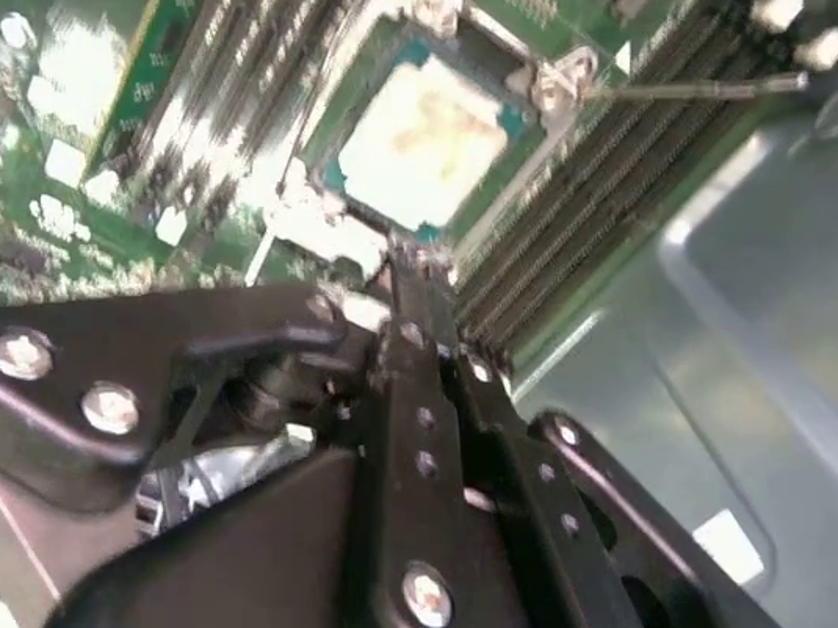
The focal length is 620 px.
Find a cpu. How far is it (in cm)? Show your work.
Pixel: (422, 132)
Edges: (378, 209), (467, 84)
Span in the image = √((467 − 378)² + (209 − 84)²) = 153 px
Actual span ≈ 4.8 cm
Depth = focal length × actual span / span in the image = 620 × 4.8 / 153 = 19.5 cm
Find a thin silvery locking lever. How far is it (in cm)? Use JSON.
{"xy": [680, 93], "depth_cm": 19.4}
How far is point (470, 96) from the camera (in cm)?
18.9
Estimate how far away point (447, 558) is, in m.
0.07
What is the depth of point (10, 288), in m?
0.23
